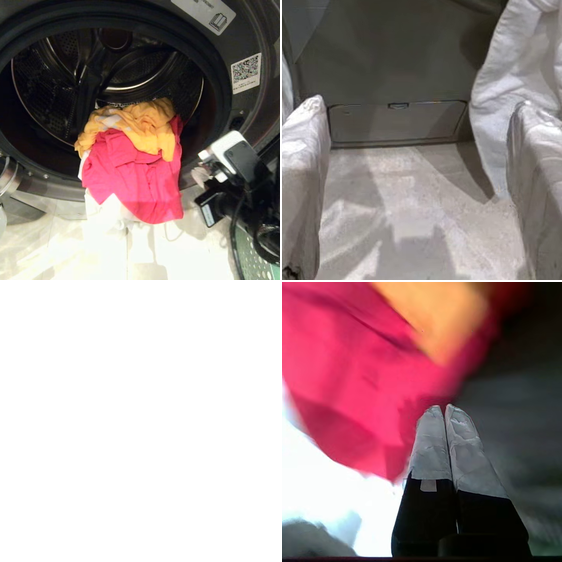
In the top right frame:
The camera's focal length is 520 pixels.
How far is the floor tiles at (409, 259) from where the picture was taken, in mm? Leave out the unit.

691

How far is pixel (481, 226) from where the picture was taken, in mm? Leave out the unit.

720

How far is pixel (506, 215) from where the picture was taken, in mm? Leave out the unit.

731

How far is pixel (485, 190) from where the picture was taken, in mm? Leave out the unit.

740

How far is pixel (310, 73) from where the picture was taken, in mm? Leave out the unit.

471

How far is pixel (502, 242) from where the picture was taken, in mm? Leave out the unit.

715

